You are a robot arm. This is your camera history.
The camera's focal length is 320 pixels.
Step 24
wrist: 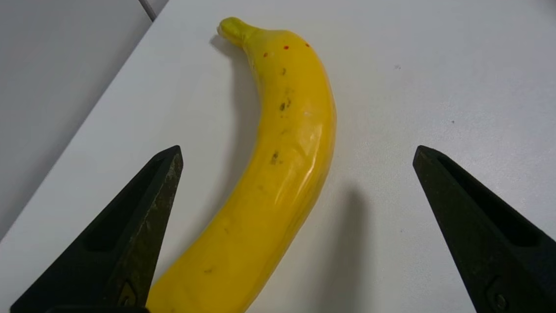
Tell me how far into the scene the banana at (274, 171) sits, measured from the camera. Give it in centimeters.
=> 12.3 cm
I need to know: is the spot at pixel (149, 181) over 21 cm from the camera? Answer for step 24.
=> no
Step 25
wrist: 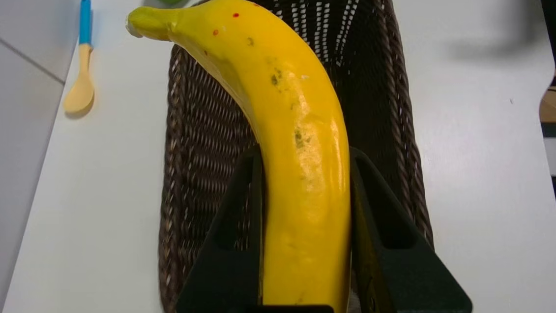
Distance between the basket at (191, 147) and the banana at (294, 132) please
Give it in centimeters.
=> 22.4 cm
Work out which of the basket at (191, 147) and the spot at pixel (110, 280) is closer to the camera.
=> the basket at (191, 147)
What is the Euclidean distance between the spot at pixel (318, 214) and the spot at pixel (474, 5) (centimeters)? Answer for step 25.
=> 46.9 cm
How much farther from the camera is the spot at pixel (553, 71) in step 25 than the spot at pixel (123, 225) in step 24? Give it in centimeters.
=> 30.6 cm
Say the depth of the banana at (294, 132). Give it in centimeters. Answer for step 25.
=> 9.6 cm
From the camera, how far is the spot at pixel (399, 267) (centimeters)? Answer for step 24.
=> 15.7 cm
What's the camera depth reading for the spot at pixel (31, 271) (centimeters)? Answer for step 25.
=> 37.1 cm
